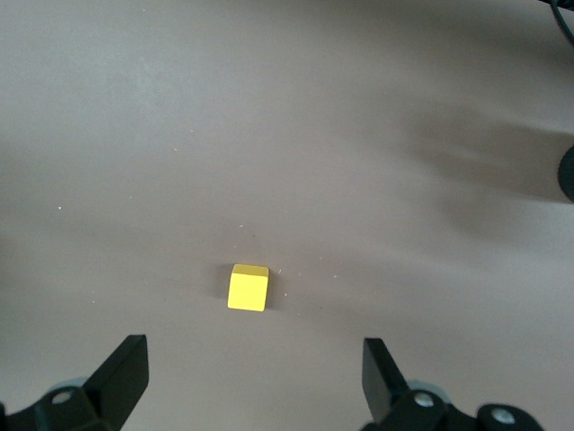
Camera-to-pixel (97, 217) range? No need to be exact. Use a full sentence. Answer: The camera is separated from pixel (97, 217) by 53 cm.
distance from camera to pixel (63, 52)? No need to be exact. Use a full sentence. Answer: The estimated depth of pixel (63, 52) from the camera is 50 cm.
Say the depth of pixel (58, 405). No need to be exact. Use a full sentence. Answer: Measured from the camera, pixel (58, 405) is 10 cm away.
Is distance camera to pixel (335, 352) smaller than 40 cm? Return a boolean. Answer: False
